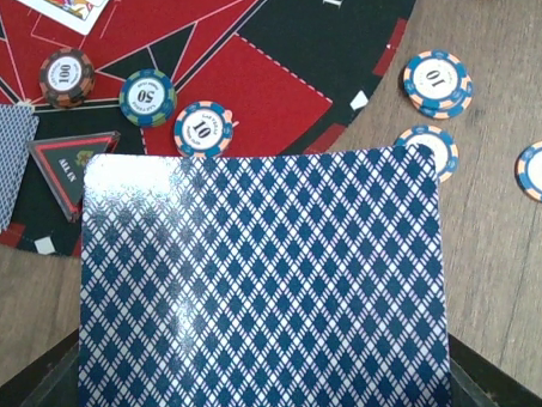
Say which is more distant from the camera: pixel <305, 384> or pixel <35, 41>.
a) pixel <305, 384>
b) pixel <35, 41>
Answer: b
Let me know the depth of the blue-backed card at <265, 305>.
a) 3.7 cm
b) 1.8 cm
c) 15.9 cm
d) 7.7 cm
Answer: d
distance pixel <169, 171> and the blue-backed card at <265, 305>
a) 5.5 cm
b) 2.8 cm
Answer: b
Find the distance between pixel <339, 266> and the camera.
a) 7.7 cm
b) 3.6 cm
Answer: a
